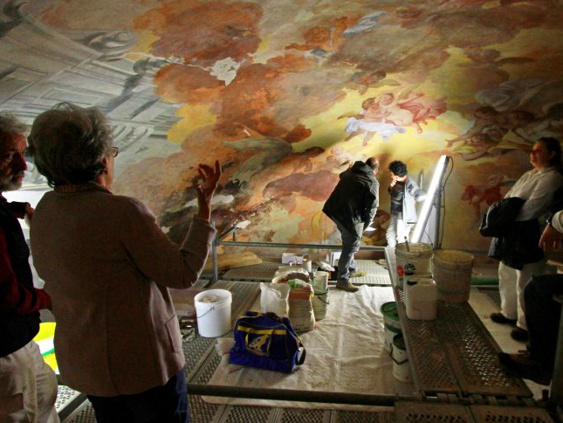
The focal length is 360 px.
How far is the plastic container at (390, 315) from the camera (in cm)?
356.4
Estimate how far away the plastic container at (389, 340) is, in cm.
354.5
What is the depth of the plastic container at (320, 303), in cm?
440.2
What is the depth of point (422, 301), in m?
2.717
